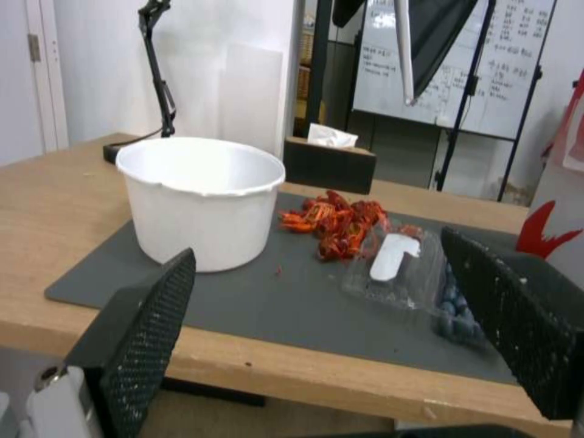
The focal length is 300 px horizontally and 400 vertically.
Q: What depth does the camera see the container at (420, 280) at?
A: 389 millimetres
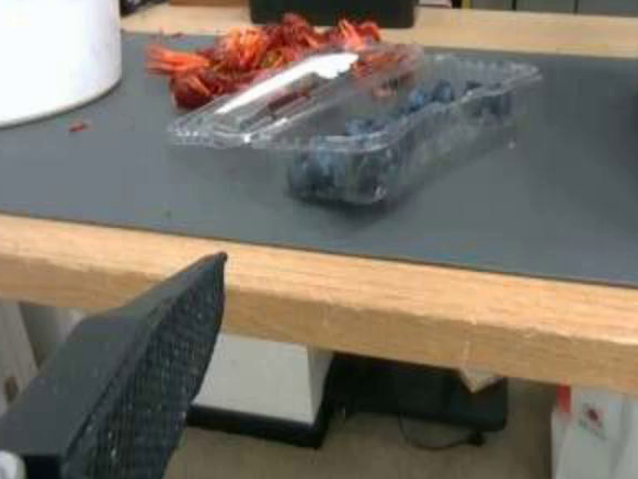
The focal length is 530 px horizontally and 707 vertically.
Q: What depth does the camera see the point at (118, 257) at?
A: 298 millimetres
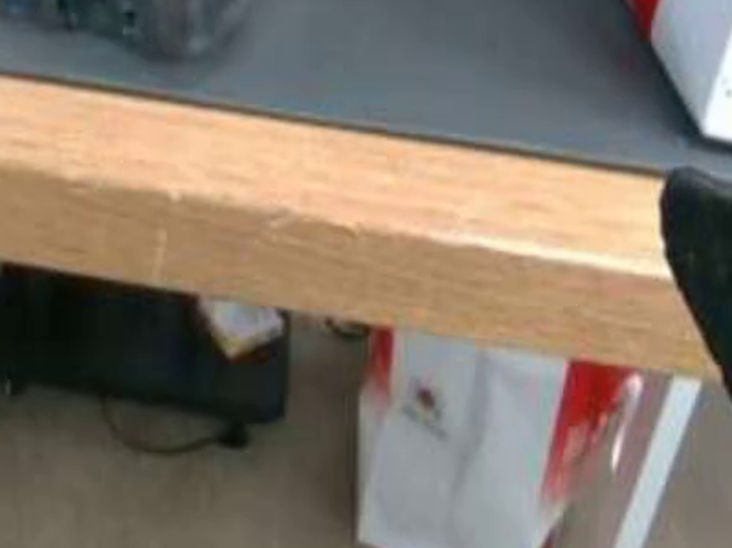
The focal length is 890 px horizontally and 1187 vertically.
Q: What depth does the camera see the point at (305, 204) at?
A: 212 millimetres
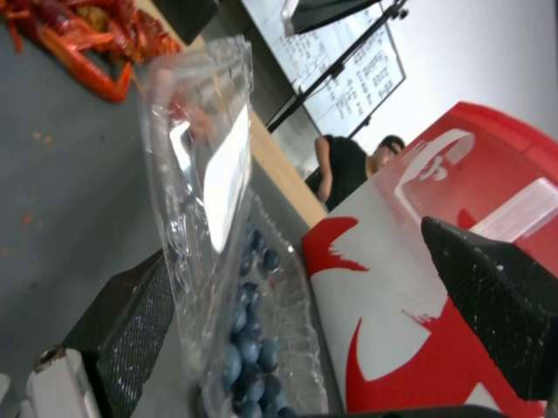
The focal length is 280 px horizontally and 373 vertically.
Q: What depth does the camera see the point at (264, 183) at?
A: 471 millimetres
